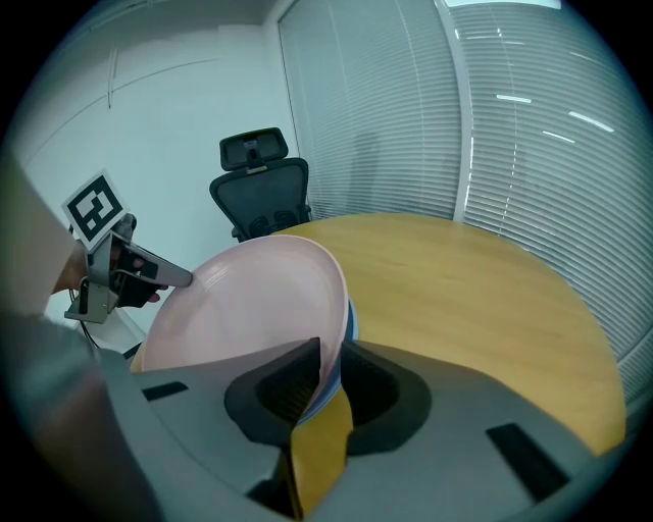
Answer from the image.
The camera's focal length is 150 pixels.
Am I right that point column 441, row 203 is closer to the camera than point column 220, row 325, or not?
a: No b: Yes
a: No
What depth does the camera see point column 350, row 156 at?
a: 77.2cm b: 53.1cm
a: 77.2cm
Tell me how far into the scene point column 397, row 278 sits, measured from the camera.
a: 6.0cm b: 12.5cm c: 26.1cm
c: 26.1cm
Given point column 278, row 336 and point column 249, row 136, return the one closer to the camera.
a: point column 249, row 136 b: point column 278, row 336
b: point column 278, row 336
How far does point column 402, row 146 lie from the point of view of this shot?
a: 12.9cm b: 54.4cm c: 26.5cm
b: 54.4cm
